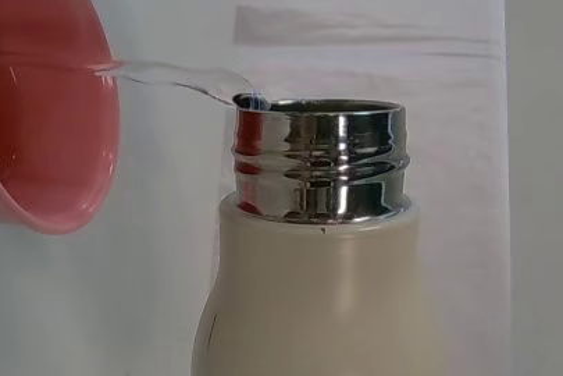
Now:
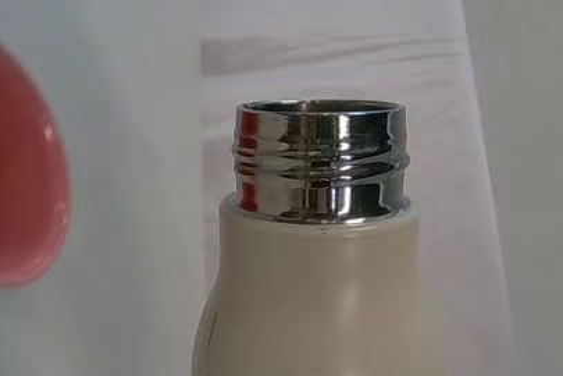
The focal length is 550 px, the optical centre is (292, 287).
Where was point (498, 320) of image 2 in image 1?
[499, 330]
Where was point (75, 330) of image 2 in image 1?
[85, 285]
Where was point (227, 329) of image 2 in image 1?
moved
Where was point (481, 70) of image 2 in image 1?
[514, 76]
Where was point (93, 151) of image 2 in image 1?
[123, 103]
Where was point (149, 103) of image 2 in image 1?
[181, 63]
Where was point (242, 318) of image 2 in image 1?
moved
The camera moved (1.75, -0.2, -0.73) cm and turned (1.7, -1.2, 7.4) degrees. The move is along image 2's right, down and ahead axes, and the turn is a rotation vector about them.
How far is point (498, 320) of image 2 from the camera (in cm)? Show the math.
Same point in image 1: (499, 330)
Lens distortion: small
With the camera's turn undone = (499, 330) rotated by (-1.7, 1.2, -7.4) degrees = (518, 319)
Shift in x = 518 - 498 = 20 px
Pixels from centre = 518 - 292 = 226 px
Depth = (focal length * move right - pixels from centre * move ahead) / shift = (550 * 1.75 - 226 * (-0.73)) / 20 = (962.5 - (-164.98)) / 20 = 1127.48 / 20 = 56.4 cm
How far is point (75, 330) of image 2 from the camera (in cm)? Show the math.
Same point in image 1: (85, 285)
Lens distortion: small
With the camera's turn undone = (85, 285) rotated by (-1.7, 1.2, -7.4) degrees = (100, 327)
Shift in x = 100 - 75 = 25 px
Pixels from centre = 100 - 292 = -192 px
Depth = (focal length * move right - pixels from centre * move ahead) / shift = (550 * 1.75 - (-192) * (-0.73)) / 25 = (962.5 - 140.16) / 25 = 822.34 / 25 = 32.9 cm
